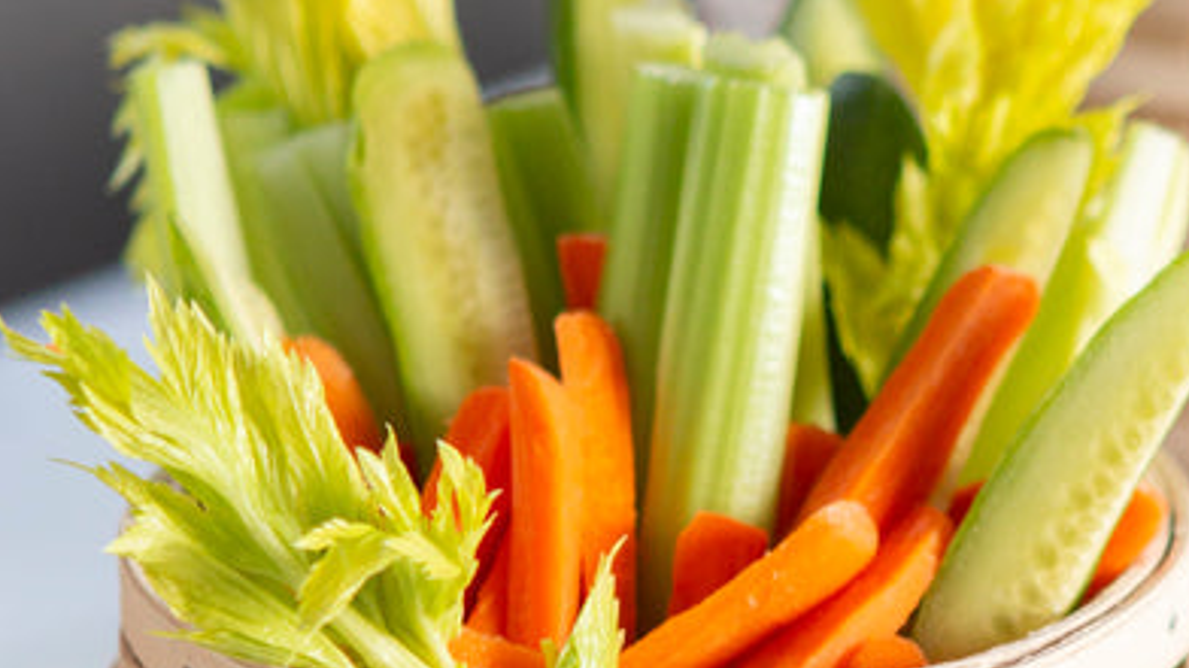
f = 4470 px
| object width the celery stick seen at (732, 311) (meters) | 0.02 |
